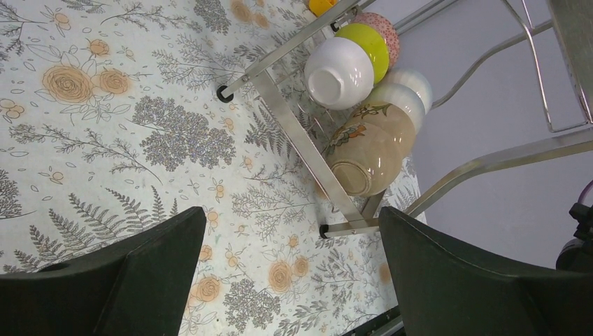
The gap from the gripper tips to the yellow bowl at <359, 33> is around 417 mm.
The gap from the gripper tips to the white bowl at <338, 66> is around 323 mm.
